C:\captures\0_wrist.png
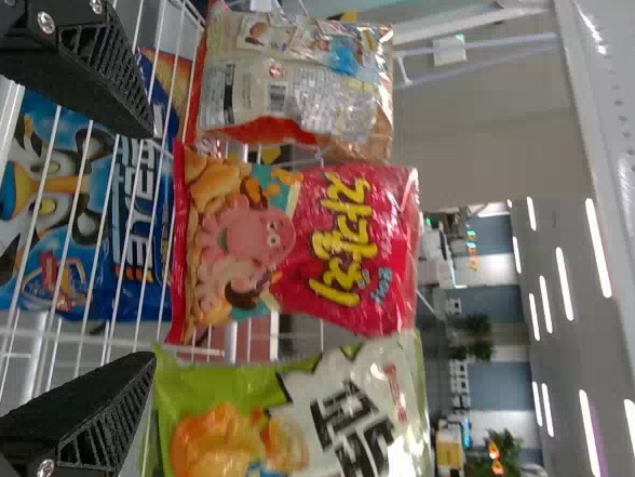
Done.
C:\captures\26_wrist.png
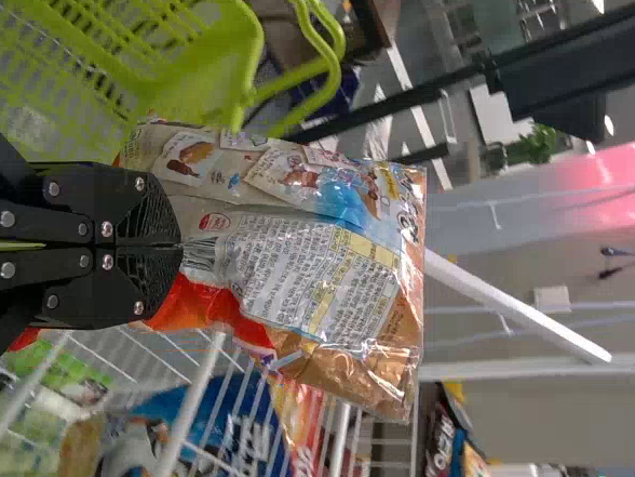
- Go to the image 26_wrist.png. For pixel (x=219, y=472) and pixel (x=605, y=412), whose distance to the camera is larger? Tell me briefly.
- Probably pixel (x=605, y=412).
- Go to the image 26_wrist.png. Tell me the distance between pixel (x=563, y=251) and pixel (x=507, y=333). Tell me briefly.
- Estimated: 56.0 centimetres.
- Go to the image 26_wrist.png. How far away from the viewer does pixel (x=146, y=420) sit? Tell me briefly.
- Estimated at 49.6 centimetres.
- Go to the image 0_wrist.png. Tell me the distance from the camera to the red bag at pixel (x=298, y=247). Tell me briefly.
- Estimated at 33.6 centimetres.
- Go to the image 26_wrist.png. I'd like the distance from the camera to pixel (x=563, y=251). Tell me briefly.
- Somewhere near 181.2 centimetres.
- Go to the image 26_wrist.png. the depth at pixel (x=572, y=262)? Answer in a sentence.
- I'd estimate 173.9 centimetres.
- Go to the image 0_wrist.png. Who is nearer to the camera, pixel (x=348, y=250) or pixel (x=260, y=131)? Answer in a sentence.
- Pixel (x=348, y=250) sits closer.
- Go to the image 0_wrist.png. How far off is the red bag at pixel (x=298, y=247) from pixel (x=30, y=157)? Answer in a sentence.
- That's roughly 27.4 centimetres.
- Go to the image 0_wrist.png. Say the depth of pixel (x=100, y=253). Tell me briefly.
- Around 38.5 centimetres.
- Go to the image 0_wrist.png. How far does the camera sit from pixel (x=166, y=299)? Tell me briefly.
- Maybe 41.0 centimetres.
